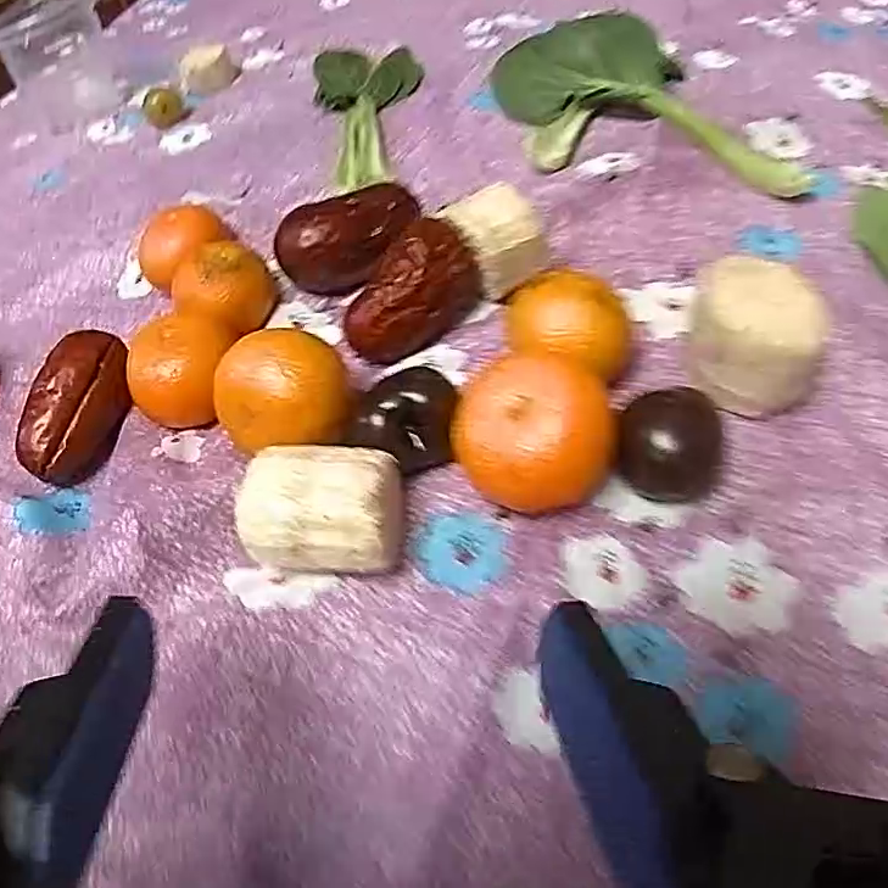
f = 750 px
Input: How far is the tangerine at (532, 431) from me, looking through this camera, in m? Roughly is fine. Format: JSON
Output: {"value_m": 0.16}
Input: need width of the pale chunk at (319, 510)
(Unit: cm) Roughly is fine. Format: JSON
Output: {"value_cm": 4}
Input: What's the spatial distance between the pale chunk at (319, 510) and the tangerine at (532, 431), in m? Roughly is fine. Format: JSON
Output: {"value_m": 0.05}
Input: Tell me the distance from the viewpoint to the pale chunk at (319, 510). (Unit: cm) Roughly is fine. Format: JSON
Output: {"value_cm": 16}
